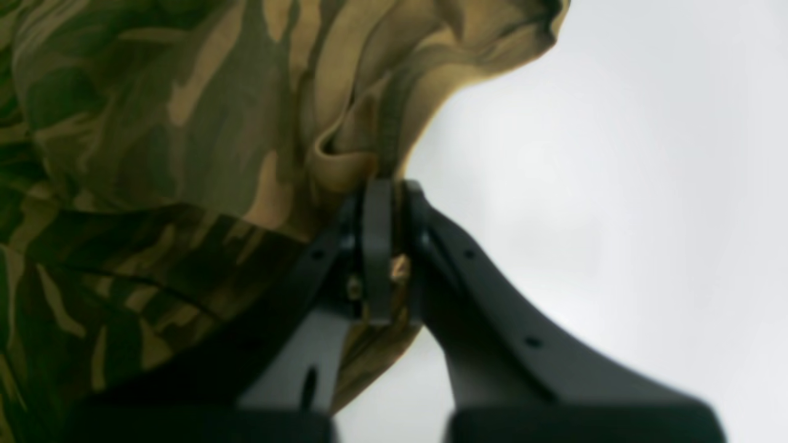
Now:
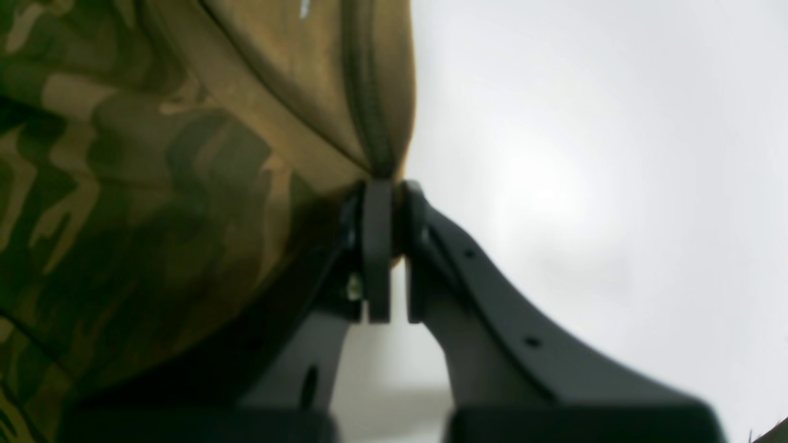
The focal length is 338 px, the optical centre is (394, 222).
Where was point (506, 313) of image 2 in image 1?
on the gripper
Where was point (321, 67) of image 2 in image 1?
hidden
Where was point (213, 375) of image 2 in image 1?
on the gripper
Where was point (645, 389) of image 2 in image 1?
on the gripper
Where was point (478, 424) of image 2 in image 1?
on the gripper
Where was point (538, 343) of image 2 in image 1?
on the gripper
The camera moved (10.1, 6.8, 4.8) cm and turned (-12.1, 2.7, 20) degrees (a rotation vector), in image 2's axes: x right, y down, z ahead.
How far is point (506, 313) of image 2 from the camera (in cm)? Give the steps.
Match in image 1: it moves with the camera, so can't triangulate
Depth ~ 6.5 cm
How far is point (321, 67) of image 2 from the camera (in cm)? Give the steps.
Match in image 1: hidden, so can't triangulate
Depth ~ 11.2 cm
